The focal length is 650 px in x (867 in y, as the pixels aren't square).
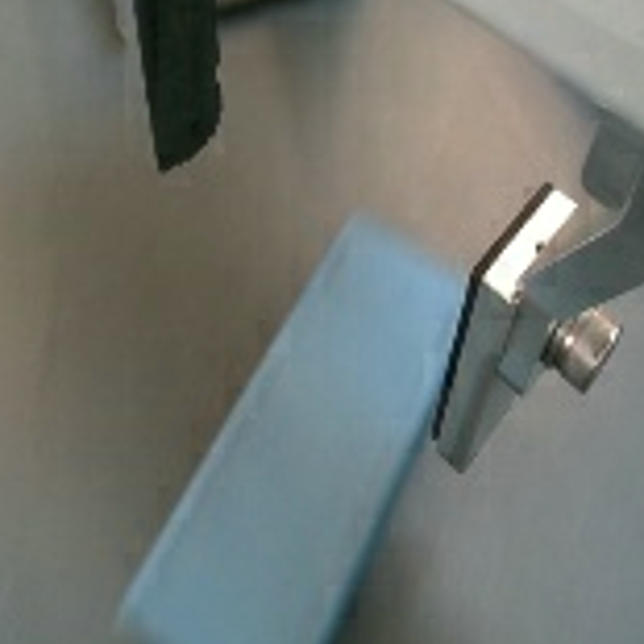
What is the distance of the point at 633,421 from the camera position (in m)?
0.19

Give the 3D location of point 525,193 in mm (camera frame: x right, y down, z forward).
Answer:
(68, -32, 227)

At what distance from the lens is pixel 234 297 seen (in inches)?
7.85

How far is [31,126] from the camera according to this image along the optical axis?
0.737ft

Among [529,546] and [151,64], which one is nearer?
[151,64]

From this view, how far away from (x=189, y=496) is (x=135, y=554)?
0.099ft

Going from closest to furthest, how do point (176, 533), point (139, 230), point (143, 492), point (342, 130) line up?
point (176, 533)
point (143, 492)
point (139, 230)
point (342, 130)

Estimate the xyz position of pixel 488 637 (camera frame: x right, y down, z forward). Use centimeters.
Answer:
(4.1, 5.9, 16.0)

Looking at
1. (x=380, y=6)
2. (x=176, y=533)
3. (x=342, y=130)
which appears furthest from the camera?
(x=380, y=6)

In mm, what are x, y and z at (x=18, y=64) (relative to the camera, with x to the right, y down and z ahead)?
(-113, -72, 238)

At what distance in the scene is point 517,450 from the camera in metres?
0.18

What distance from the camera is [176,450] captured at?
0.575 feet

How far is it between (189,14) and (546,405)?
126 millimetres

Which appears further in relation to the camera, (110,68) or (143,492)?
(110,68)

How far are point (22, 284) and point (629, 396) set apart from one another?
184 millimetres

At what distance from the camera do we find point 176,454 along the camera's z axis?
0.573 ft

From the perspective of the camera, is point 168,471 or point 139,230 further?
point 139,230

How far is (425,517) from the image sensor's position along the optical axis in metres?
0.17

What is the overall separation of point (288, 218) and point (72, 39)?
0.345 feet

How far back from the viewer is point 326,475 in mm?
147

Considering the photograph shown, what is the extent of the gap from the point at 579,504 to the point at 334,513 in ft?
0.25

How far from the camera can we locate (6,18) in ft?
0.82
